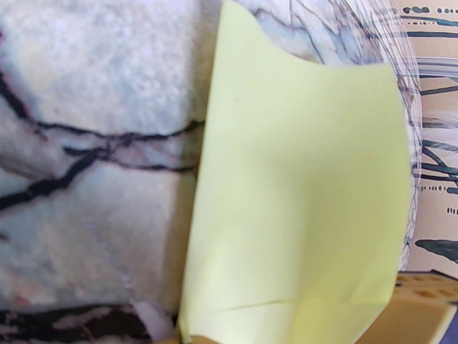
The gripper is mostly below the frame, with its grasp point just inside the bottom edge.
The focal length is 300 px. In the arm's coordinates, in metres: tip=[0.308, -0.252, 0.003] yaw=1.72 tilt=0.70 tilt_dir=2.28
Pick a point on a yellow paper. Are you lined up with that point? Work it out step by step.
Yellow paper: at (296, 194)
Spot straight below the gripper: (168, 336)
Offset right in the picture: about 0.058 m
Offset up in the picture: about 0.045 m
Picture right, in the arm's axes = (cos(yaw), sin(yaw)) = (cos(1.72), sin(1.72)) = (-0.149, 0.989)
Picture up, in the arm's axes = (-sin(yaw), cos(yaw)) = (-0.989, -0.149)
Move = offset right * picture right + offset up * picture up = 0.058 * (-0.149, 0.989) + 0.045 * (-0.989, -0.149) = (-0.053, 0.051) m
Goal = tip + move = (0.308, -0.252) + (-0.053, 0.051) = (0.255, -0.201) m
Distance to move = sqrt((-0.053)^2 + 0.051^2) = 0.074 m
Lined up (within 0.02 m)? 0.074 >= 0.02, so no
